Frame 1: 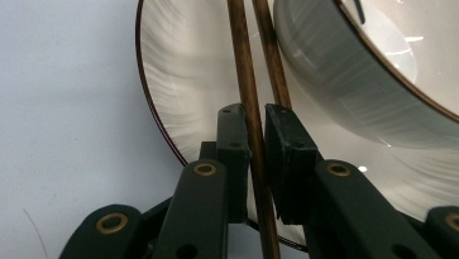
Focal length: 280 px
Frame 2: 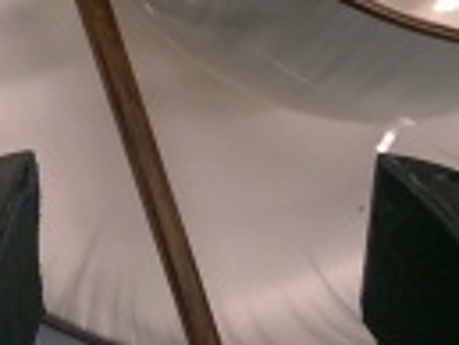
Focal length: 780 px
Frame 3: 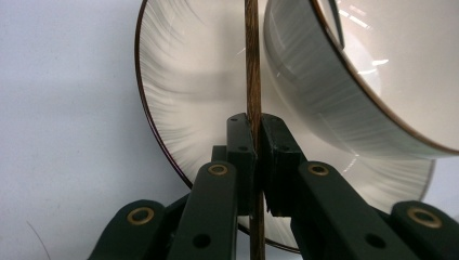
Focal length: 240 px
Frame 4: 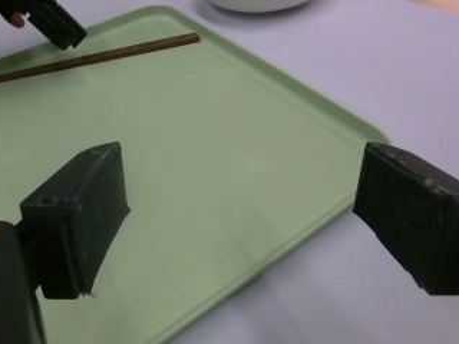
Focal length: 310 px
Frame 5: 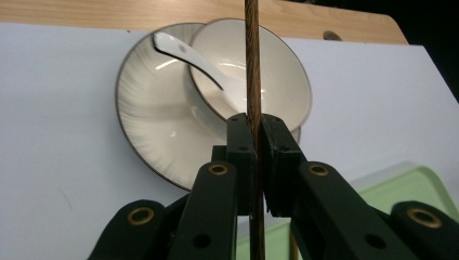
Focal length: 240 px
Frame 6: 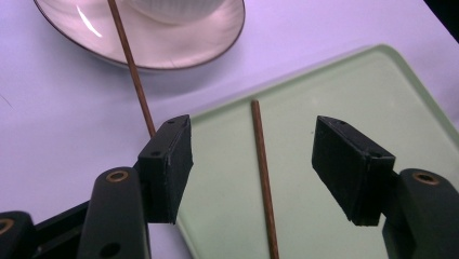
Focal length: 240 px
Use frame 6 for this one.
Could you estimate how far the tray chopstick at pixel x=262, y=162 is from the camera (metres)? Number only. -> 0.215
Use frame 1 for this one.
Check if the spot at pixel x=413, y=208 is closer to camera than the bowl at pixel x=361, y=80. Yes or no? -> No.
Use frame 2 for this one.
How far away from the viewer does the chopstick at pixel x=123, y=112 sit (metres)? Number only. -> 0.163
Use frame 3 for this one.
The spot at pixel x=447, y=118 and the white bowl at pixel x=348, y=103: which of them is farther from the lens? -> spot at pixel x=447, y=118
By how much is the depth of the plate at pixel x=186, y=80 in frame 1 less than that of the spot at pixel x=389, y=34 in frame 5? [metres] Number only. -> 0.385
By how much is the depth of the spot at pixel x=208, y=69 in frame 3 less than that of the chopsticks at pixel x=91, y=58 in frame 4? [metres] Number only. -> 0.213
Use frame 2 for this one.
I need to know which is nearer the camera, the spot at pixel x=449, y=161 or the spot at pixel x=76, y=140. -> spot at pixel x=76, y=140
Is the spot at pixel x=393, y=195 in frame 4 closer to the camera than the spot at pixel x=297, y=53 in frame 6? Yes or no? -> Yes.
